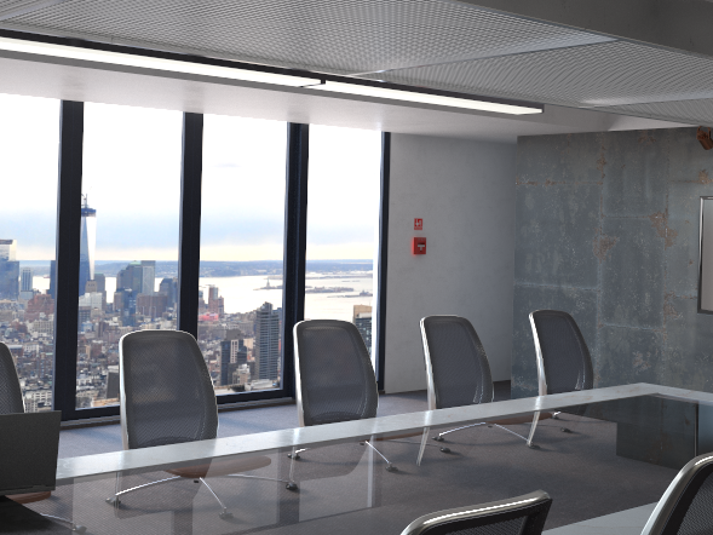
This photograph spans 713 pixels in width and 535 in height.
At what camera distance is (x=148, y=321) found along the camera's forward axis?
8822 millimetres

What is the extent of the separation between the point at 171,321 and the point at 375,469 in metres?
5.13

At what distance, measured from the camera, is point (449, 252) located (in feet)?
36.6

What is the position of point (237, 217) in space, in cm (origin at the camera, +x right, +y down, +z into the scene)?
(-105, -44, 940)

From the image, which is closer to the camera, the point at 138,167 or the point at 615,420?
the point at 615,420

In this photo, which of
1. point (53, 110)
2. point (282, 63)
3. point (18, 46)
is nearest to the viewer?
point (282, 63)

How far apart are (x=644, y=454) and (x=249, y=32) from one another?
243 centimetres

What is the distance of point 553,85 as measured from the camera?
4869mm

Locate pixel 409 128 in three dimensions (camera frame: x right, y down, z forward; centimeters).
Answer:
(49, -128, 991)

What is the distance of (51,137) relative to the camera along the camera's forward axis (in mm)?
8127

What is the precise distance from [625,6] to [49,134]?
5.64 m

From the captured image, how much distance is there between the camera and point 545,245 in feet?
33.6

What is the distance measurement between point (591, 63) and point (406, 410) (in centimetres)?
591

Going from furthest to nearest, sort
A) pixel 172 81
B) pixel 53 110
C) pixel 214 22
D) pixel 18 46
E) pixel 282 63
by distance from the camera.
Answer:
pixel 53 110 > pixel 172 81 > pixel 18 46 > pixel 282 63 > pixel 214 22

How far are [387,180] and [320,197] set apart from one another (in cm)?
88

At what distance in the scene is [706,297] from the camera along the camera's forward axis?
894 cm

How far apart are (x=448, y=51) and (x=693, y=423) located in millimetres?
2478

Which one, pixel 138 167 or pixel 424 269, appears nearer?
pixel 138 167

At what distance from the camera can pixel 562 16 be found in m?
3.28

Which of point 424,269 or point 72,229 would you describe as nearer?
point 72,229

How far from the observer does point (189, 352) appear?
4840 mm

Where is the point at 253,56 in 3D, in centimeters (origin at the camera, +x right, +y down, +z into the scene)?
(-40, -82, 413)

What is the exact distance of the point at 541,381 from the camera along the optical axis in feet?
21.3
